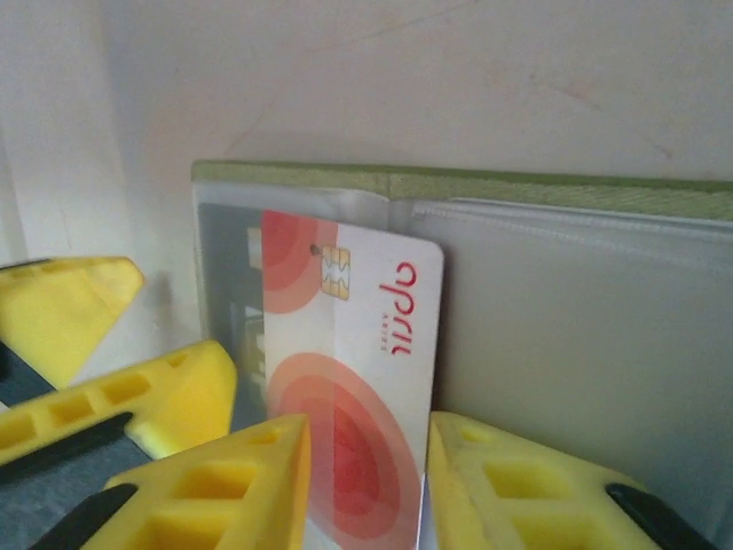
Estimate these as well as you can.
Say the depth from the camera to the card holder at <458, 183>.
The camera is 0.086 m from the card holder at <458, 183>.
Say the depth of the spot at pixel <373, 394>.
The camera is 0.101 m from the spot at pixel <373, 394>.
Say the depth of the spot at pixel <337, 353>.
The camera is 0.106 m from the spot at pixel <337, 353>.
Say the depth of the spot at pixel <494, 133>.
The camera is 0.083 m from the spot at pixel <494, 133>.
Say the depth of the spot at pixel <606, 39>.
The camera is 0.067 m from the spot at pixel <606, 39>.
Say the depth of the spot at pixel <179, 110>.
The camera is 0.172 m from the spot at pixel <179, 110>.
